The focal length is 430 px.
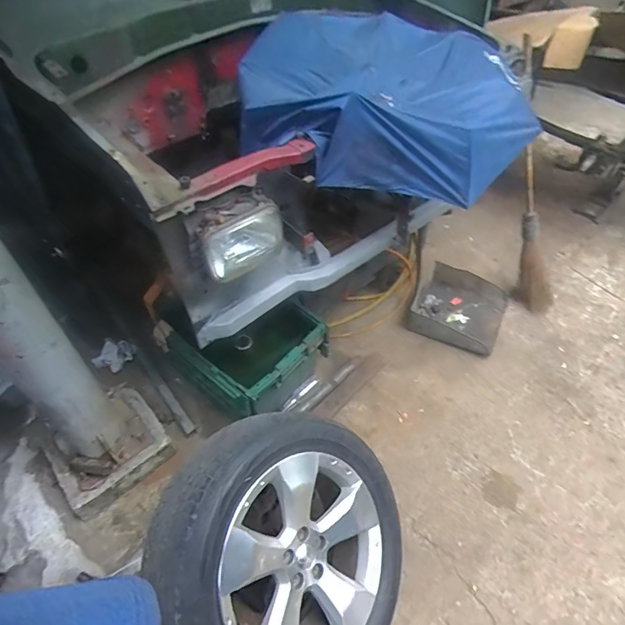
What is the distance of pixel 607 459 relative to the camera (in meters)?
1.564

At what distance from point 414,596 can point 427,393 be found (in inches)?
28.33

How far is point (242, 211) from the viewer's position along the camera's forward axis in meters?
0.954

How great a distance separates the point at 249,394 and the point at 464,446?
0.836m

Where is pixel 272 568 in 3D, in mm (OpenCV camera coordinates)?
(-90, 575, 956)

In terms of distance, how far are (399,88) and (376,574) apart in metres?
1.317

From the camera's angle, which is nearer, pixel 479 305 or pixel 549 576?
pixel 549 576

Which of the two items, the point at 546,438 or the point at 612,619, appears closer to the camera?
the point at 612,619

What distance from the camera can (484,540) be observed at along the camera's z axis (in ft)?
4.545

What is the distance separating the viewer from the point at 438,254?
7.539 ft

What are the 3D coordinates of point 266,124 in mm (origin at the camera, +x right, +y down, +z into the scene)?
(-113, -462, 1046)

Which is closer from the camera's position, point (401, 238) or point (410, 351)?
point (401, 238)

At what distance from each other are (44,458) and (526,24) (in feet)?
9.818

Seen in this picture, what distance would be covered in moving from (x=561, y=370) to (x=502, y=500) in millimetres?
688

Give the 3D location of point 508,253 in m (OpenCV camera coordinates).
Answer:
(1.058, -0.319, 2.308)

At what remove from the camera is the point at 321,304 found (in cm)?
189.6

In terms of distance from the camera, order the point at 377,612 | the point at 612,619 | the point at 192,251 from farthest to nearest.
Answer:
the point at 612,619
the point at 377,612
the point at 192,251

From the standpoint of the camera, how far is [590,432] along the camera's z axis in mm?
1636

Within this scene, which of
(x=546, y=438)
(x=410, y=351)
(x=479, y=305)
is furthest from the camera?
(x=479, y=305)

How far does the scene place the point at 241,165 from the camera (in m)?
0.978

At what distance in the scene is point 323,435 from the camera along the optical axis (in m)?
1.097

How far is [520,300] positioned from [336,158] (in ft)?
4.742

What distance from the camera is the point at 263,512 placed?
124.9cm
